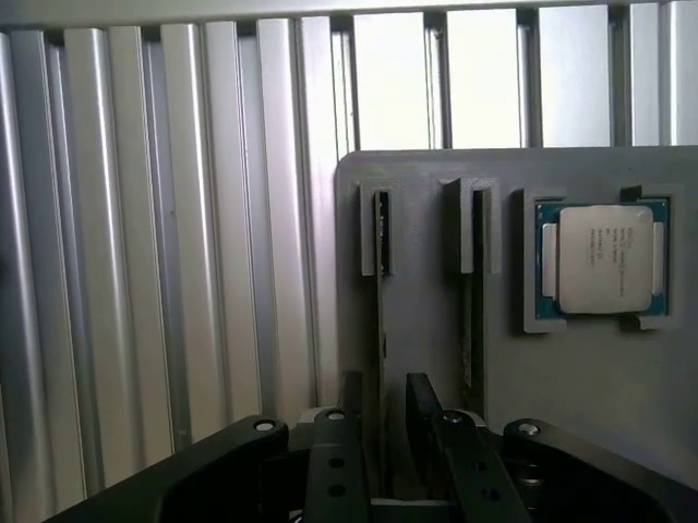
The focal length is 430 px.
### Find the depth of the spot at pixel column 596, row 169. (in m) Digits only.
0.179

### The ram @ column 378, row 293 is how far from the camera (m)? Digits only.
0.156

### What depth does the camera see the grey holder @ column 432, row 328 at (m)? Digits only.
0.181

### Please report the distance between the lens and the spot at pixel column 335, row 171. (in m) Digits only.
0.185

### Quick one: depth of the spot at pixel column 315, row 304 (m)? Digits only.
0.188

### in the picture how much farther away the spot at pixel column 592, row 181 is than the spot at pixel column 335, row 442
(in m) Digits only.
0.084

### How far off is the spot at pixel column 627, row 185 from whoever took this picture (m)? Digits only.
0.179

